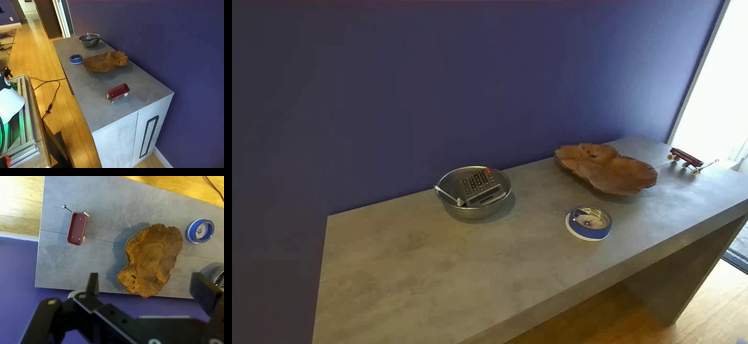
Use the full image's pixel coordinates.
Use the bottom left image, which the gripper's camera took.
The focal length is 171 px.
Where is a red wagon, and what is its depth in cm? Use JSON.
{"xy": [76, 229], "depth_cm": 56.6}
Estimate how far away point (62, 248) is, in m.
0.607
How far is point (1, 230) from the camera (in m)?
1.198
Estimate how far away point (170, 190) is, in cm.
143.0
